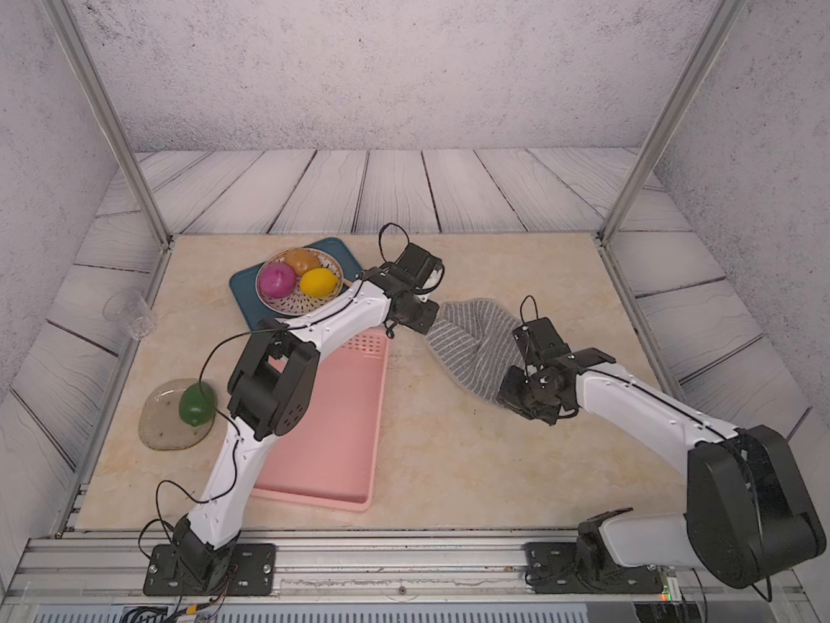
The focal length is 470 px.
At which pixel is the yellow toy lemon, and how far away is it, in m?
(320, 282), 1.080 m
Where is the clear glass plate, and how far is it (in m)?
(162, 425), 0.895 m
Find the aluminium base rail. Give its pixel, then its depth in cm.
(260, 566), 74.6 cm
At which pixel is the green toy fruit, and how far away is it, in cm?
(197, 404), 87.3 cm
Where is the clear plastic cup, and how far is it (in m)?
(129, 308), 1.048 m
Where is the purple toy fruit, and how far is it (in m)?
(276, 279), 1.057 m
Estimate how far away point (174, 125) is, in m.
1.033
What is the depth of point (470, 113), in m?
1.014
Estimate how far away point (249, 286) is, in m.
1.104
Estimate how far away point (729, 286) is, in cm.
86.7
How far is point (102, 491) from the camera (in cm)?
83.7
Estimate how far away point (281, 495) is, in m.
0.754
